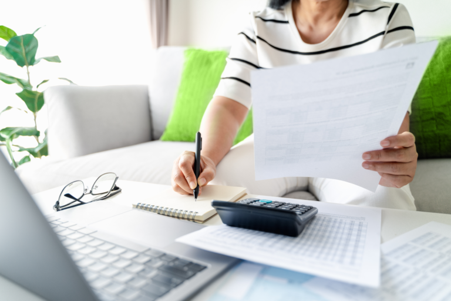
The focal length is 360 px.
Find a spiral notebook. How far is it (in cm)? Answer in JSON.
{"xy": [188, 204], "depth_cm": 63.8}
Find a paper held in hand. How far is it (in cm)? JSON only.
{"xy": [333, 113], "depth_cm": 53.4}
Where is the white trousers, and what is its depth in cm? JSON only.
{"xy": [316, 186], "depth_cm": 88.2}
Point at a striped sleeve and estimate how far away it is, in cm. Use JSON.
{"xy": [399, 31], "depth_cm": 85.0}
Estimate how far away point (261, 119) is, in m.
0.54
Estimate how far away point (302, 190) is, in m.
0.94
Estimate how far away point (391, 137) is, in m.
0.60
